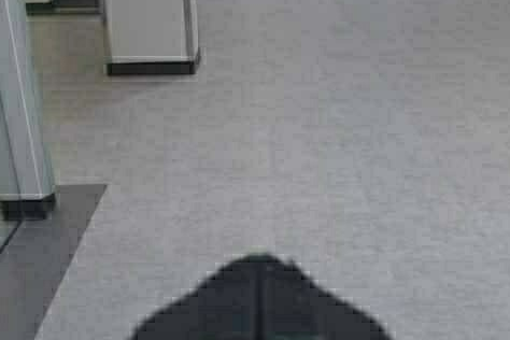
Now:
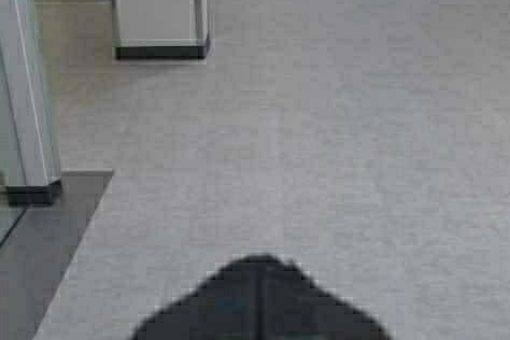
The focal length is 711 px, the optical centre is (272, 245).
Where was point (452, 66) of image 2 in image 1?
[438, 77]
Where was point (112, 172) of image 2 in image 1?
[105, 185]
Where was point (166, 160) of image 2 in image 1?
[158, 173]
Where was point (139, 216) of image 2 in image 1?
[132, 228]
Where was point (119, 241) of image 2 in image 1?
[114, 252]
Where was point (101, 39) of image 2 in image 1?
[93, 56]
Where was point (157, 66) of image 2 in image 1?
[148, 81]
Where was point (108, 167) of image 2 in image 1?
[100, 180]
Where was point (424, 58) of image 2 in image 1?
[411, 70]
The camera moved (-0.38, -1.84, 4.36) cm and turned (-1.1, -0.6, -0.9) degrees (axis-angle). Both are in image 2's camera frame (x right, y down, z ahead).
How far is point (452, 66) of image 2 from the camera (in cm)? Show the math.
Same point in image 1: (438, 77)
Lens distortion: small
Corrected for the turn = (438, 77) rotated by (1.1, 0.6, 0.9) degrees = (449, 65)
Shift in x = 449 - 452 = -3 px, too small to triangulate
Estimated depth ≈ 420.7 cm
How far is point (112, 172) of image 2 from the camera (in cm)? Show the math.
Same point in image 1: (105, 185)
Lens distortion: small
Corrected for the turn = (105, 185) rotated by (1.1, 0.6, 0.9) degrees = (114, 169)
Shift in y = 169 - 172 = -3 px, too small to triangulate
Estimated depth ≈ 288.3 cm
